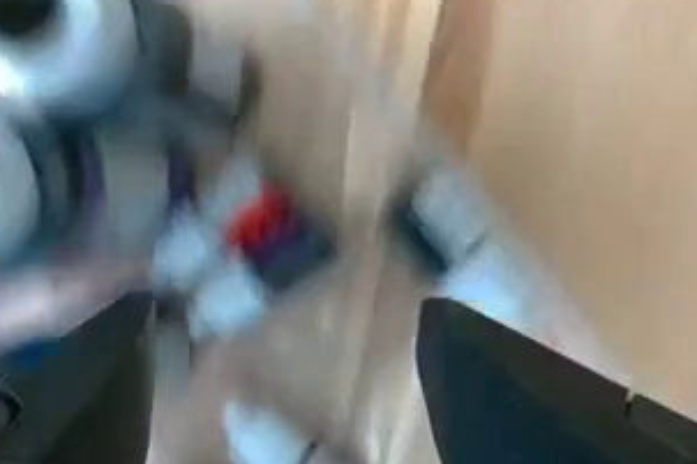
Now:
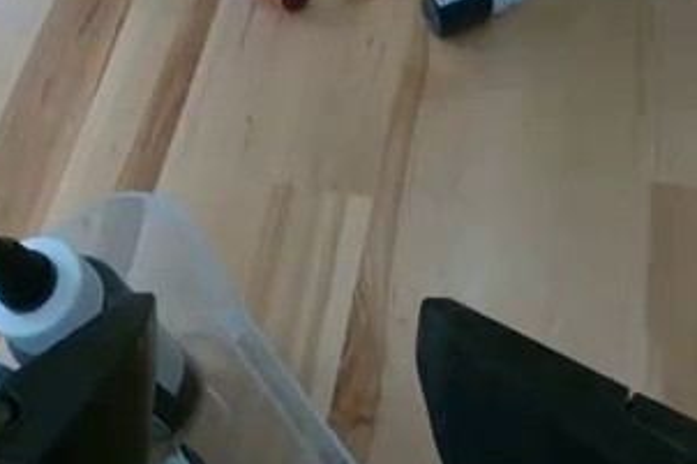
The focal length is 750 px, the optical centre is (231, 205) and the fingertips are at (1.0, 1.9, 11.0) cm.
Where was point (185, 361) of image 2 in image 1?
[241, 53]
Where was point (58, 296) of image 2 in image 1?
[69, 35]
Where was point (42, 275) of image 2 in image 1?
[43, 11]
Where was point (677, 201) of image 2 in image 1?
out of view
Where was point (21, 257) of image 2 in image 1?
out of view
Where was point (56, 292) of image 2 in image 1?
[65, 29]
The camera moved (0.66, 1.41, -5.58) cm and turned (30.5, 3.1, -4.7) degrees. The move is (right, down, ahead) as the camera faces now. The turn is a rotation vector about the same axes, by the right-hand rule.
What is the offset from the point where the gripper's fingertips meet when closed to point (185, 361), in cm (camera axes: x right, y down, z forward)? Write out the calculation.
In image 1: (241, 53)
Lens distortion: small
With the camera's turn undone = (241, 53) rotated by (-30.5, -3.1, 4.7) degrees = (195, 463)
Shift in y = 463 − 361 = 102 px
Pixels from centre = 463 − 205 = 258 px
Depth = (focal length × move down − pixels from centre × move ahead) / shift = (750 × 1.41 − 258 × (-5.58)) / 102 = (1057.5 − (-1439.64)) / 102 = 2497.14 / 102 = 24.5 cm
Right of the camera = (x − centre x) × depth / focal length = (185 − 231) × 24.5 / 750 = -1.5 cm
Down from the camera = (y − centre y) × depth / focal length = (361 − 205) × 24.5 / 750 = 5.1 cm
From the fingertips = (right, down, depth) − fingertips = (-1.5, 5.1, 24.5) − (1.0, 1.9, 11.0) = (-2.5, 3.2, 13.5) cm
Between the fingers? no
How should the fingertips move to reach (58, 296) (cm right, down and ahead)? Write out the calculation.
In image 1: (69, 35)
Lens distortion: small
With the camera's turn undone = (69, 35) rotated by (-30.5, -3.1, 4.7) degrees = (20, 429)
Shift in y = 429 − 296 = 133 px
Pixels from centre = 429 − 205 = 224 px
Depth = (focal length × move down − pixels from centre × move ahead) / shift = (750 × 1.41 − 224 × (-5.58)) / 133 = (1057.5 − (-1249.92)) / 133 = 2307.42 / 133 = 17.3 cm
Right of the camera = (x − centre x) × depth / focal length = (58 − 231) × 17.3 / 750 = -4.0 cm
Down from the camera = (y − centre y) × depth / focal length = (296 − 205) × 17.3 / 750 = 2.1 cm
From the fingertips = (right, down, depth) − fingertips = (-4.0, 2.1, 17.3) − (1.0, 1.9, 11.0) = (-5.0, 0.2, 6.3) cm
Between the fingers? no
